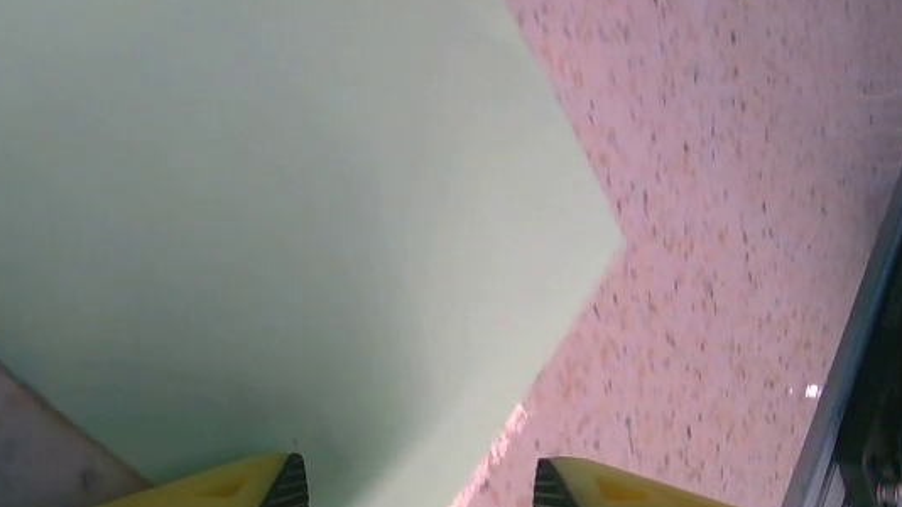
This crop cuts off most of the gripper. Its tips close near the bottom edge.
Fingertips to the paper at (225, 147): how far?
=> 2.2 inches
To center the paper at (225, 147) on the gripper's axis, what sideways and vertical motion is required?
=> 1.1 inches to the left / 1.7 inches up
